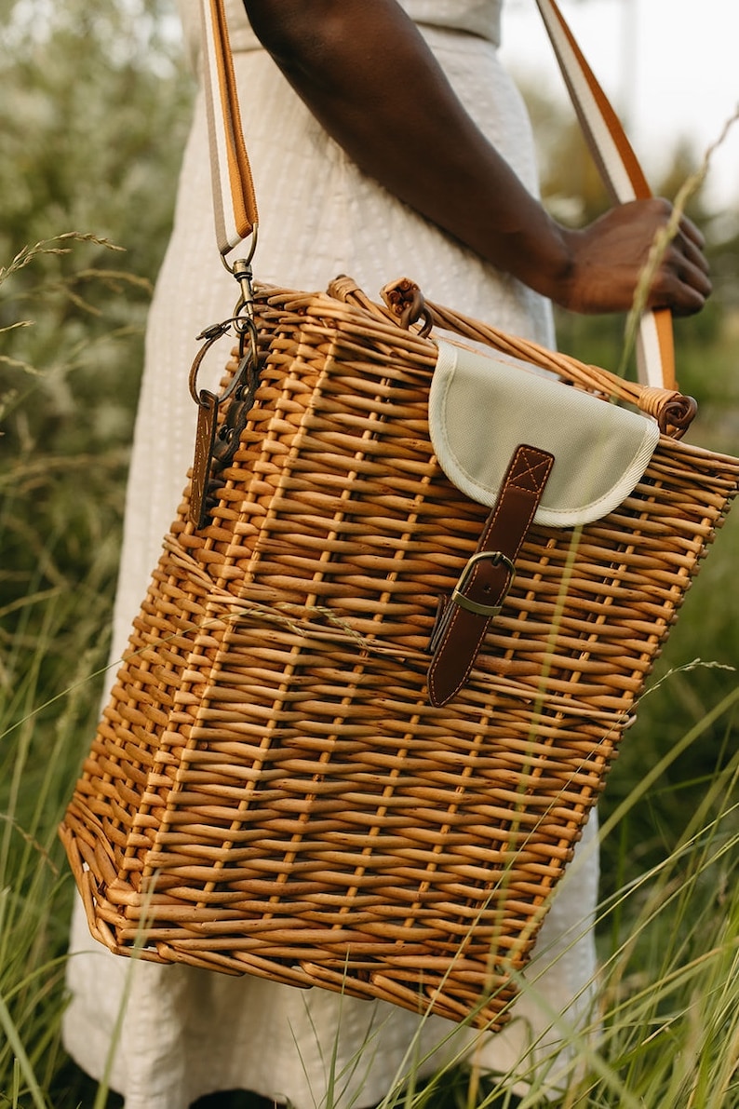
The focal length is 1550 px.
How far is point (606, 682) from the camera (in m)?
0.876
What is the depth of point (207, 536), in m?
0.842
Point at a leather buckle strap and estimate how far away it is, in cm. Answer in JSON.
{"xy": [485, 574], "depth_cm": 81.3}
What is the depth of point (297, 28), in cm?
86.7
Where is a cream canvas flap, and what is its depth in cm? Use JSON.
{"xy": [533, 419], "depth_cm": 81.9}
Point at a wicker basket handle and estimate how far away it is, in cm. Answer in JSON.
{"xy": [527, 350], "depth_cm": 86.8}
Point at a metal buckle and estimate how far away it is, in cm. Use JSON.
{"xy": [469, 574], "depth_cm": 81.2}
